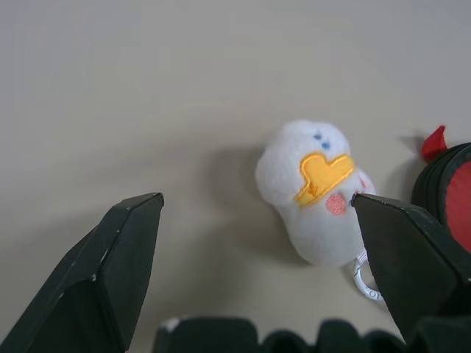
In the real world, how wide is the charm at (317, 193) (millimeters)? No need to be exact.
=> 45
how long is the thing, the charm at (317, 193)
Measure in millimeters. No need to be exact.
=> 67
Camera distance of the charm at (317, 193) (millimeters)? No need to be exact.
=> 128
